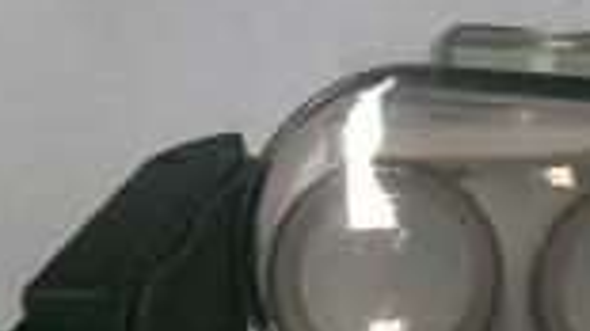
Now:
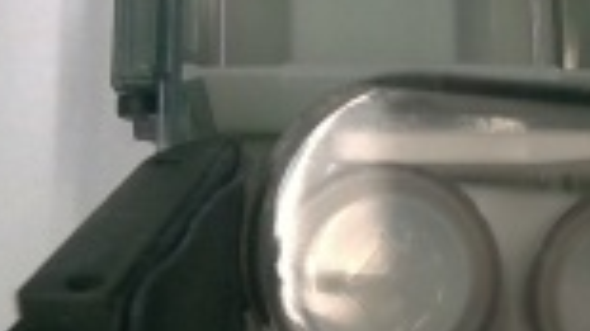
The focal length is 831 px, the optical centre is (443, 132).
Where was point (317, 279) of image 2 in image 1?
moved
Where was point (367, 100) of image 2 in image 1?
moved
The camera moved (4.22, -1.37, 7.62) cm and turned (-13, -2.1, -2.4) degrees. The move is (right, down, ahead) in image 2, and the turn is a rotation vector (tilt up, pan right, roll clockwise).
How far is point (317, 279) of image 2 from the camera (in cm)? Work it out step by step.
Match in image 1: it moved, so can't triangulate
Depth by eye ≈ 8.4 cm
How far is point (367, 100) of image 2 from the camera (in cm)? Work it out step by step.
Match in image 1: it moved, so can't triangulate
Depth by eye ≈ 9.0 cm
